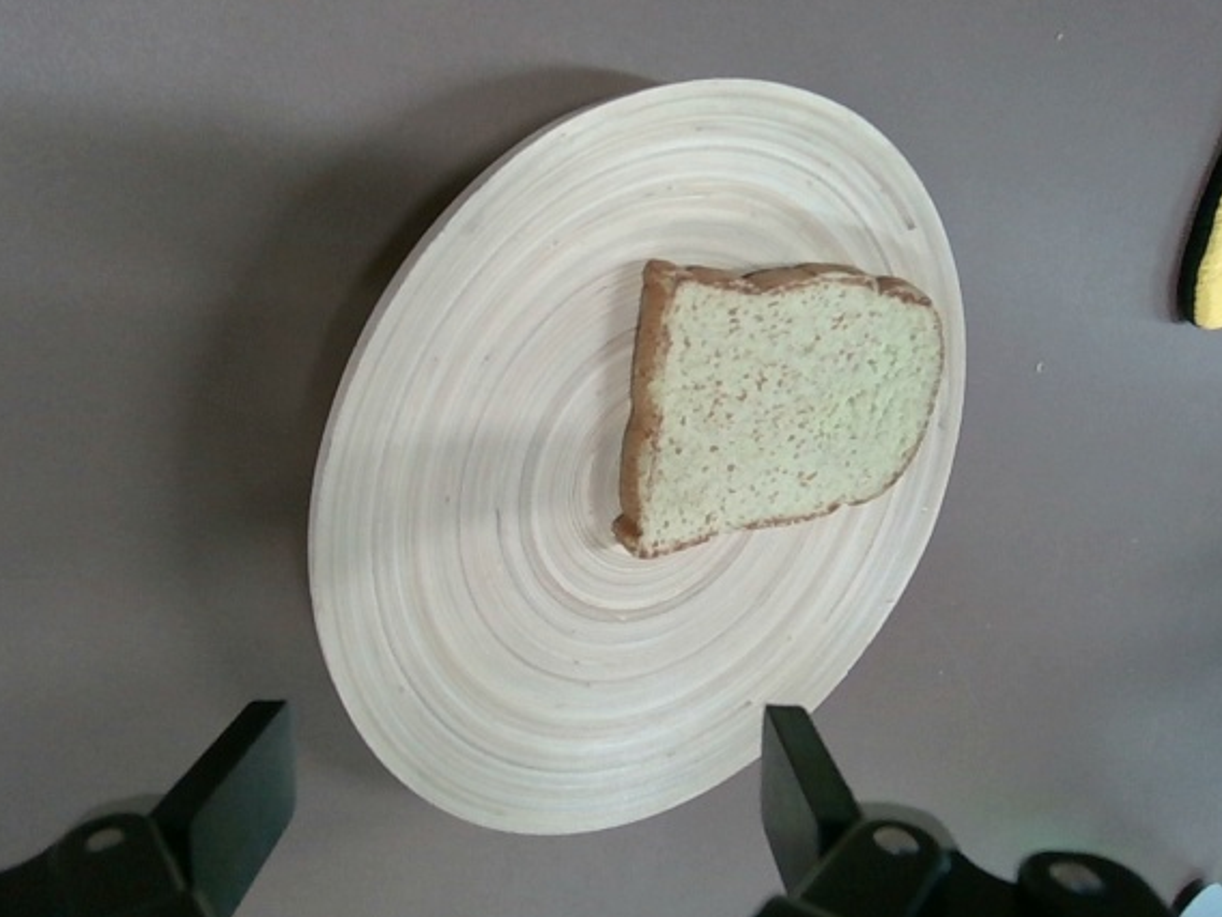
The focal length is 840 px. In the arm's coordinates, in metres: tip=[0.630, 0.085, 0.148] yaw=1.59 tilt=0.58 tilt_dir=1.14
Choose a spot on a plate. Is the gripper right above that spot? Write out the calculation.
Plate: pixel (551, 681)
Spot straight below the gripper: (356, 540)
Gap right in the image ~ 0.079 m
Gap up in the image ~ -0.094 m
Image right, in the arm's axes = (cos(yaw), sin(yaw)) = (cos(1.59), sin(1.59)) = (-0.019, 1.000)
Image up, in the arm's axes = (-sin(yaw), cos(yaw)) = (-1.000, -0.019)
Move = gap right * image right + gap up * image up = 0.079 * (-0.019, 1.000) + (-0.094) * (-1.000, -0.019) = (0.092, 0.081) m
Goal = tip + move = (0.630, 0.085) + (0.092, 0.081) = (0.722, 0.166) m
Length of the move = sqrt(0.092**2 + 0.081**2) = 0.123 m
Lined up (within 0.02 m)? 0.123 >= 0.02, so no
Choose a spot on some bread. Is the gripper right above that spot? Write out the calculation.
Bread: pixel (784, 384)
Spot straight below the gripper: (356, 540)
Gap right in the image ~ 0.177 m
Gap up in the image ~ 0.025 m
Image right, in the arm's axes = (cos(yaw), sin(yaw)) = (cos(1.59), sin(1.59)) = (-0.019, 1.000)
Image up, in the arm's axes = (-sin(yaw), cos(yaw)) = (-1.000, -0.019)
Move = gap right * image right + gap up * image up = 0.177 * (-0.019, 1.000) + 0.025 * (-1.000, -0.019) = (-0.028, 0.177) m
Goal = tip + move = (0.630, 0.085) + (-0.028, 0.177) = (0.602, 0.262) m
Length of the move = sqrt((-0.028)**2 + 0.177**2) = 0.179 m
Lined up (within 0.02 m)? 0.179 >= 0.02, so no
